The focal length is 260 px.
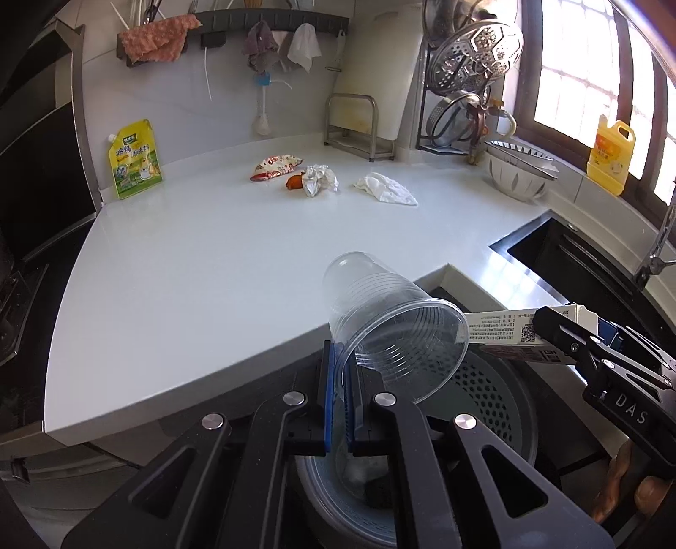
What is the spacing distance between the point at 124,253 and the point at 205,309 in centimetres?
21.5

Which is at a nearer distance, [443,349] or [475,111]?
[443,349]

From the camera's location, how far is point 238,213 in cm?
36.5

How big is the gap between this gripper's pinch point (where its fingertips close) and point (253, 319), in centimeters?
11.4

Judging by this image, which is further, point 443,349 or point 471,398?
point 471,398

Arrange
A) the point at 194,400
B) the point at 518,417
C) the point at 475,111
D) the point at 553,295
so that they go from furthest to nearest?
the point at 475,111 → the point at 553,295 → the point at 518,417 → the point at 194,400

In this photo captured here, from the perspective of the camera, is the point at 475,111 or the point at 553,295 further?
the point at 475,111

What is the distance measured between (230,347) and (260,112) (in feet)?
2.099

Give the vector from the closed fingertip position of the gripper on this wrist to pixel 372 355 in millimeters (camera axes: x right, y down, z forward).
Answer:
(22, 13, 33)

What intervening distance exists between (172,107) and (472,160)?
0.884 m

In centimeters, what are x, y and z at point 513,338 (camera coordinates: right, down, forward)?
(12.0, 3.8, 14.5)

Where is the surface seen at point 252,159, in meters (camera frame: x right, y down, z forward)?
(-0.223, -0.322, 0.599)

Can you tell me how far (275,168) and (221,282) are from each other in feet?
1.068

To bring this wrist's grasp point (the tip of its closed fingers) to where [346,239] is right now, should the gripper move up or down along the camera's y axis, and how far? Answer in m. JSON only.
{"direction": "up", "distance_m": 0.088}

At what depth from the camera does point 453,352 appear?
14.6 centimetres

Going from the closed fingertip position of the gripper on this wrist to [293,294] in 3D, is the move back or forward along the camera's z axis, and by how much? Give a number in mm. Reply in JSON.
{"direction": "forward", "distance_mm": 112}

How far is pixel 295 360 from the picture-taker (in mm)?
227

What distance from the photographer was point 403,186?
441 millimetres

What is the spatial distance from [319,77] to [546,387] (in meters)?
0.846

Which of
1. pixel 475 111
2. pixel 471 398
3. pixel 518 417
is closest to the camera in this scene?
pixel 518 417

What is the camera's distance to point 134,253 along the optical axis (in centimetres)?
28.4

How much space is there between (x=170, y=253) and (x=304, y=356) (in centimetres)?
22.2

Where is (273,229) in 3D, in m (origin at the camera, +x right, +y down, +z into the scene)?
(-0.085, -0.070, 0.328)

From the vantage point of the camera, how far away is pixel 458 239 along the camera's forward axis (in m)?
0.336

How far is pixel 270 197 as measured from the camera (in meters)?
0.405

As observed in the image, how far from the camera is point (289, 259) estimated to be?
0.926ft

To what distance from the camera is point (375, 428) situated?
70mm
